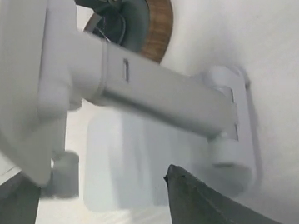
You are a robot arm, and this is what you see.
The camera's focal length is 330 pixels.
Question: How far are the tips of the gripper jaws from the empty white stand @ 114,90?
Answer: 6cm, roughly.

